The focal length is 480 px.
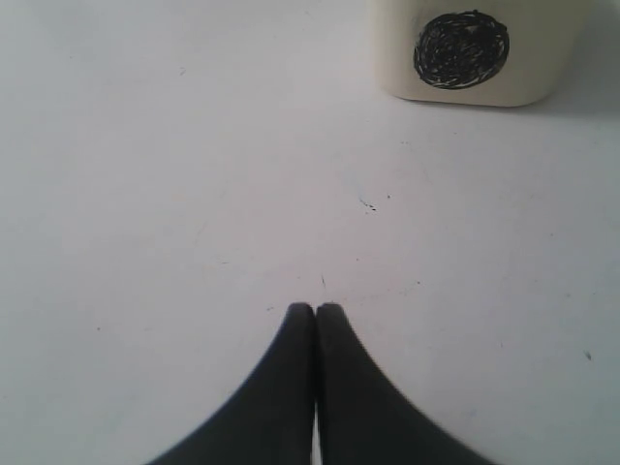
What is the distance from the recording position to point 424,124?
402 mm

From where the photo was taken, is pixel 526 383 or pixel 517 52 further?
pixel 517 52

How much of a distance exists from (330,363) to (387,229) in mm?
239

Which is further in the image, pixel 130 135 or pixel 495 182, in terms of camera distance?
pixel 130 135

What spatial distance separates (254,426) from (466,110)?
0.390 metres

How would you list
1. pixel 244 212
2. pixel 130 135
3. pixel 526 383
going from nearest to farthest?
pixel 526 383 → pixel 244 212 → pixel 130 135

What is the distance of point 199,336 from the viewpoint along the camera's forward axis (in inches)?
10.38

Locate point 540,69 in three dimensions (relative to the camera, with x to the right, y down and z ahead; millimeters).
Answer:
(186, -114, 386)

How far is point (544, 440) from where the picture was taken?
0.232 meters

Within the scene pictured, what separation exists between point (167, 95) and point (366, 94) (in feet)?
0.610

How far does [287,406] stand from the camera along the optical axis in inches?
2.92

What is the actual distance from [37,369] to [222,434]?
0.784 feet

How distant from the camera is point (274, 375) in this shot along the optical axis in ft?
0.273

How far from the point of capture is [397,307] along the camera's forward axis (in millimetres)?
276

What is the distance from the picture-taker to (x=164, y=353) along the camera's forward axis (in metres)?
0.257

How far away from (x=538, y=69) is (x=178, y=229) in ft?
1.004

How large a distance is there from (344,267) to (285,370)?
0.216 metres

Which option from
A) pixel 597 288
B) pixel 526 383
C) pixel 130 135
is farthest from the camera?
pixel 130 135

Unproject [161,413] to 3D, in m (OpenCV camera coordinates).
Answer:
(-0.073, 0.100, 0.239)

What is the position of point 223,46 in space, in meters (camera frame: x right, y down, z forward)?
(-0.090, -0.174, 0.506)

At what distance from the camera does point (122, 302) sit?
0.937 feet

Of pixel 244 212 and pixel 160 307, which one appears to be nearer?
pixel 160 307

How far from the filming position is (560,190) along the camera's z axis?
0.344m
